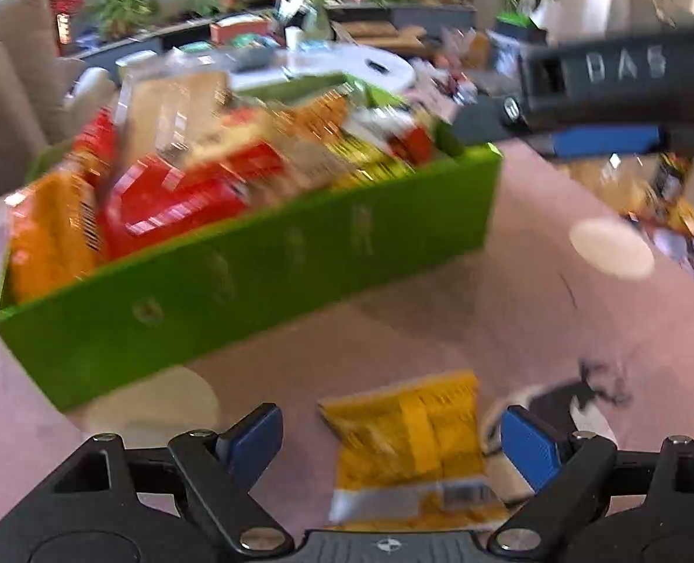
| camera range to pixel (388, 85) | 0.862 metres. |
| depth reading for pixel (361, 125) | 0.259 metres. |
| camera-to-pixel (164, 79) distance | 0.281 metres. |
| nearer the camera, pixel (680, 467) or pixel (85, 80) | Pixel (680, 467). |
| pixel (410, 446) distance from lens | 0.159 metres. |
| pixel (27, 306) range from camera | 0.150 metres. |
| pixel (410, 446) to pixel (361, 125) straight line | 0.188 metres. |
